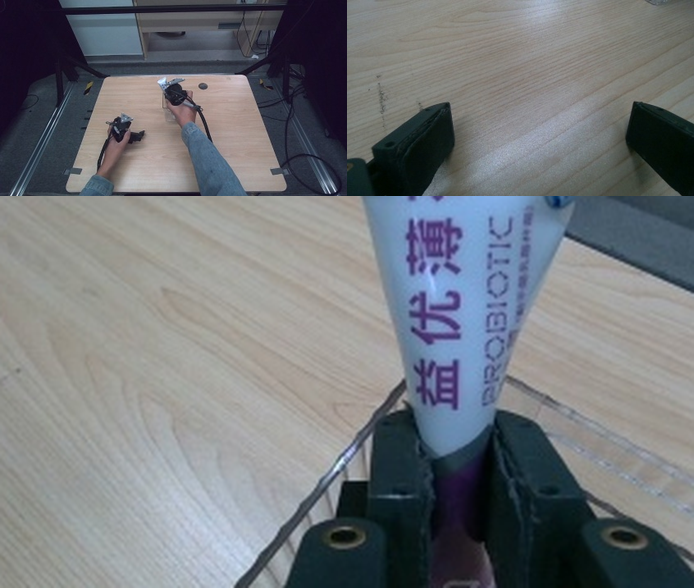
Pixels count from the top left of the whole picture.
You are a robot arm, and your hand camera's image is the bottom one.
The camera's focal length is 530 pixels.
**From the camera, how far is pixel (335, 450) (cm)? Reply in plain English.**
Pixel (335, 450) appears at a camera distance of 23.7 centimetres.

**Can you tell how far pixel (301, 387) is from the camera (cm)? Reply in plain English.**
From the viewpoint of this photo, pixel (301, 387) is 25.9 centimetres away.

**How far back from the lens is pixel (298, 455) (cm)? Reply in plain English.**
Along the camera's viewing axis, pixel (298, 455) is 23.6 centimetres out.

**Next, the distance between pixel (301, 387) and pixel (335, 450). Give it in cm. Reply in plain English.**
Going straight from pixel (301, 387) to pixel (335, 450) covers 4.0 centimetres.

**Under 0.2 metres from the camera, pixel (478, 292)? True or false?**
True.

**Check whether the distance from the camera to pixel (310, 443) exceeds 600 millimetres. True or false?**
False.

